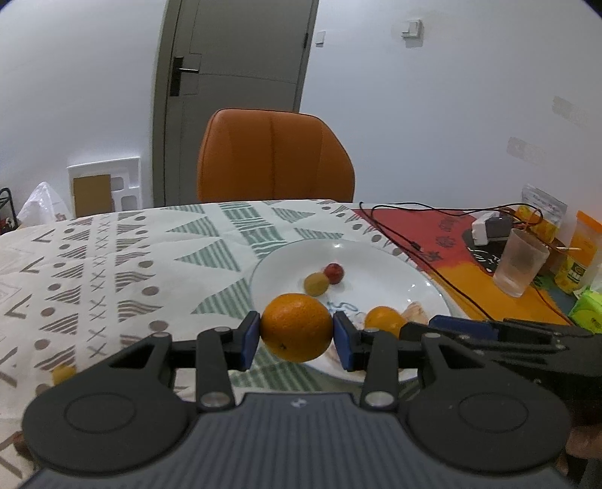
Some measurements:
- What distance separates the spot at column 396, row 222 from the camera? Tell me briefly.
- Somewhere near 0.565 metres.
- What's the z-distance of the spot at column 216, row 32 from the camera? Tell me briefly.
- Estimated at 1.162 metres.
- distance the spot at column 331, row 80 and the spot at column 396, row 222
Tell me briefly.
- Straight line: 1.146 metres.
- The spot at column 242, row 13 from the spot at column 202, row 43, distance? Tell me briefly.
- Best guess: 0.297 metres.
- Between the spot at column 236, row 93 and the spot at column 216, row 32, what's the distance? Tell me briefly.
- About 0.408 metres, straight-line.
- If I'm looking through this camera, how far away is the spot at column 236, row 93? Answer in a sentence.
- I'd estimate 1.422 metres.
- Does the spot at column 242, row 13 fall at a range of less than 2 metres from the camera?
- yes
